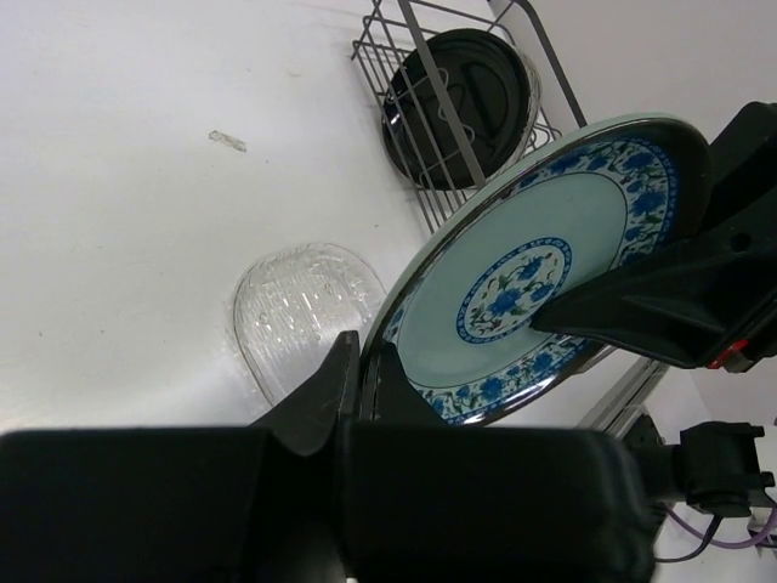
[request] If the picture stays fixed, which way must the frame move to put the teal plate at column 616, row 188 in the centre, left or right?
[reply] right
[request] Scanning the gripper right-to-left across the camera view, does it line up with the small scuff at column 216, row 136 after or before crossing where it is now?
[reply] after
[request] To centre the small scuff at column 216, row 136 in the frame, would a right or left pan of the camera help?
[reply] left
